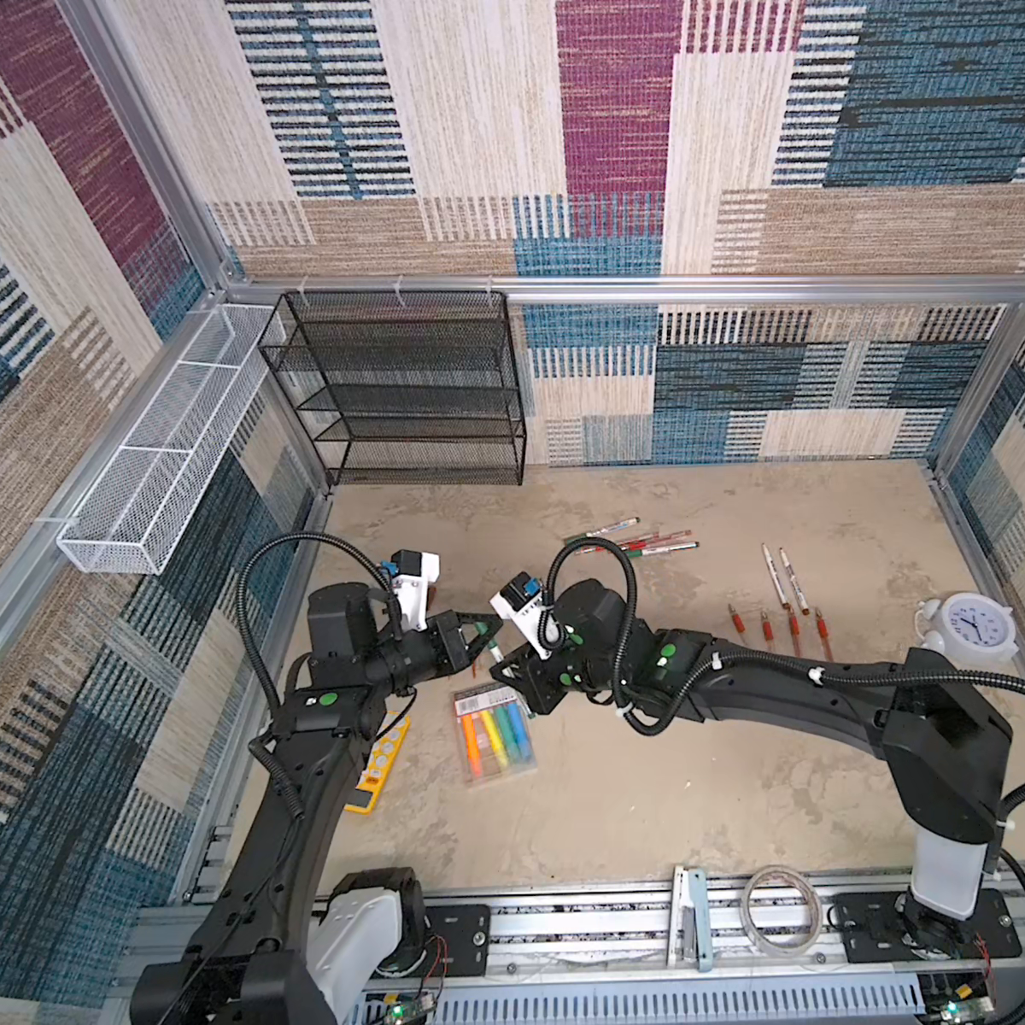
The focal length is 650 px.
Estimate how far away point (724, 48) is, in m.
0.736
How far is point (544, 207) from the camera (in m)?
0.881
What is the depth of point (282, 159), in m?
0.825
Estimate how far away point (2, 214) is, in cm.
61.2
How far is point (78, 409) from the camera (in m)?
0.699
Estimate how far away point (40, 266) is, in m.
0.655
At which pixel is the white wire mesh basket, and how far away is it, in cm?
(134, 515), 71.9 cm
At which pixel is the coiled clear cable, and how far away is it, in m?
(788, 870), 0.779 m
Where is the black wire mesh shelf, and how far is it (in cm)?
(389, 388), 111.3 cm
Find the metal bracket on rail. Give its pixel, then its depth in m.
(688, 934), 0.734 m
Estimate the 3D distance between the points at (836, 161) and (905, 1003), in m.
1.004
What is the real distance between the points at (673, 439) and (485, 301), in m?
0.442
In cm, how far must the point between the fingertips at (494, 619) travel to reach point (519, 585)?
11.2
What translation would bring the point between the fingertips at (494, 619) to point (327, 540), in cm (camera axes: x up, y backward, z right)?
9.8, 11.5, -15.3
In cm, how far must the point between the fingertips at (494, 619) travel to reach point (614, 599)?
22.1
